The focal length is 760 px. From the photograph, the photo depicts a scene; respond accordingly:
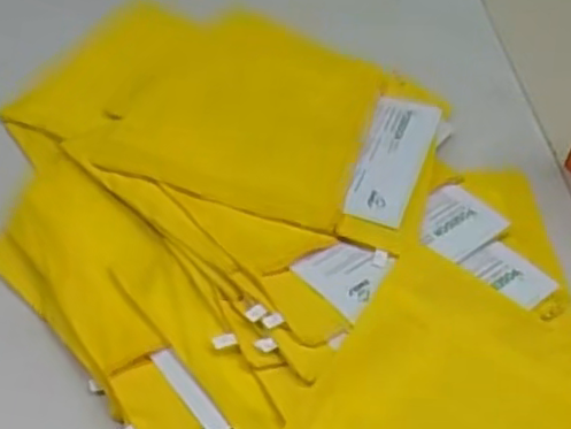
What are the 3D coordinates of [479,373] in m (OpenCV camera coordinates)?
(0.147, 0.121, 0.593)

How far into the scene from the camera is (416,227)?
2.223ft

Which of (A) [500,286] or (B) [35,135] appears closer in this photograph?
(A) [500,286]

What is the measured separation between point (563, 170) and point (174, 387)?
1.598ft

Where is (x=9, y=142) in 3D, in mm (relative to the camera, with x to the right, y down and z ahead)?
(-273, -72, 738)

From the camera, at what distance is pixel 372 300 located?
2.012ft

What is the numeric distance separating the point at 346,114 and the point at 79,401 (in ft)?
1.324

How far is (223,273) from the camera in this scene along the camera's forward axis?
2.028 feet

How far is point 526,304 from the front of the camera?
648 mm

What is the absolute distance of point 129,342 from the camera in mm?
578

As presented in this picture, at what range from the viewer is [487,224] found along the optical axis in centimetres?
70.9

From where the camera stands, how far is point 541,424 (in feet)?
1.891

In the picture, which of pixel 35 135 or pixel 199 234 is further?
pixel 35 135

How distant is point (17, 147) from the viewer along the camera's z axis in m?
0.729

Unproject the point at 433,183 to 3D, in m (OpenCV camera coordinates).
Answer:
(0.139, -0.029, 0.727)

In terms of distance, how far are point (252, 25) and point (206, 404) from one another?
0.511 m

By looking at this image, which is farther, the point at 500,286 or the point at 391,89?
the point at 391,89

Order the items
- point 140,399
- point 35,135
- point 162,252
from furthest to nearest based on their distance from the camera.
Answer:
point 35,135 > point 162,252 > point 140,399

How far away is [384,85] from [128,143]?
0.307 meters

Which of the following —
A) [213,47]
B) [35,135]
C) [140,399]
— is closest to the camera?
[140,399]

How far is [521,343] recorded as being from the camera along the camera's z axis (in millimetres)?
620

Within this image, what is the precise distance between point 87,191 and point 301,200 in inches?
7.86

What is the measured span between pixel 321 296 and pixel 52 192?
0.262 metres
